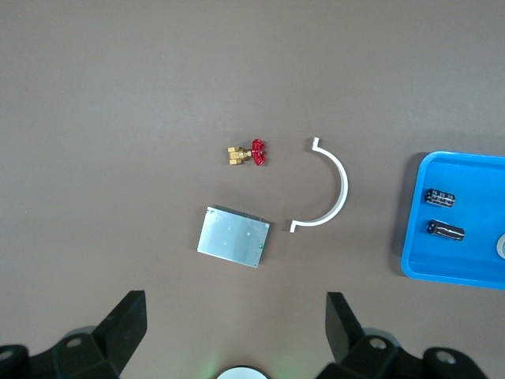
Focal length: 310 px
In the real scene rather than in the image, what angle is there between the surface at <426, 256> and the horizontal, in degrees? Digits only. 1
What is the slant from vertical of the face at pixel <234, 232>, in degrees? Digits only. 89
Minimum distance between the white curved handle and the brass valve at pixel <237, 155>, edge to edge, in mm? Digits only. 115
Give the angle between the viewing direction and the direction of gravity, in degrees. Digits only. 9
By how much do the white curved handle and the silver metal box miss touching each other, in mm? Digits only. 41
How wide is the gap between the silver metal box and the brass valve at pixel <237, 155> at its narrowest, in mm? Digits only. 85
